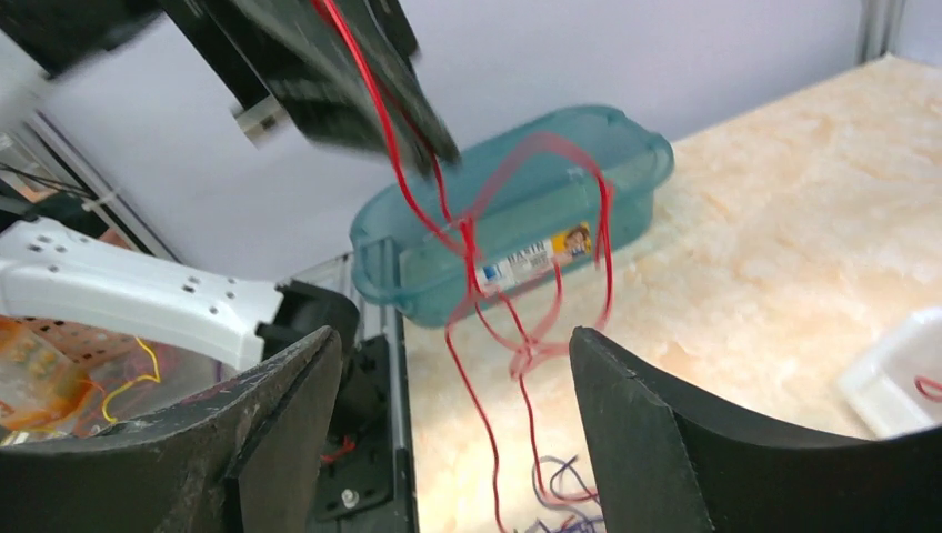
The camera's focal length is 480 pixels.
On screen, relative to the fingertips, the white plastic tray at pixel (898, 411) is lower.
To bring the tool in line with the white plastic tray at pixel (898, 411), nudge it right.
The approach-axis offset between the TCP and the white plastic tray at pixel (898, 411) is 3.6 centimeters.
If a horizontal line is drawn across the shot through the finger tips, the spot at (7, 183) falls above it.
